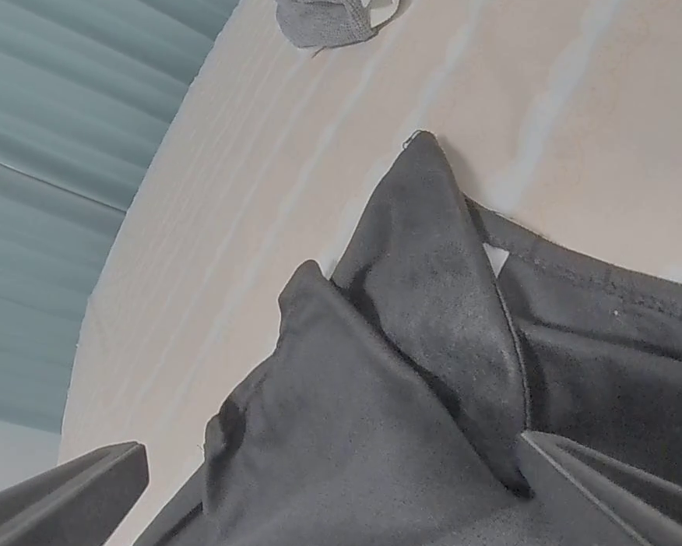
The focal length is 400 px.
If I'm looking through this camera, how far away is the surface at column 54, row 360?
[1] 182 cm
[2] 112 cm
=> [1]
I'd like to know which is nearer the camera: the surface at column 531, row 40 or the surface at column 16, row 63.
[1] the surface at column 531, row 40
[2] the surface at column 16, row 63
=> [1]
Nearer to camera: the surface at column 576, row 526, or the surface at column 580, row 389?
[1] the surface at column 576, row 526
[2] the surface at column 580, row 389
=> [1]
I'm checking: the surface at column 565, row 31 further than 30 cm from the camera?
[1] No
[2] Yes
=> [1]
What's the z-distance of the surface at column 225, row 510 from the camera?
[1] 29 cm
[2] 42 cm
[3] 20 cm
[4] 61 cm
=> [3]
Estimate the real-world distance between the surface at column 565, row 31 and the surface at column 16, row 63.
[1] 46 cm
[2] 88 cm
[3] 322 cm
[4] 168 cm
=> [4]
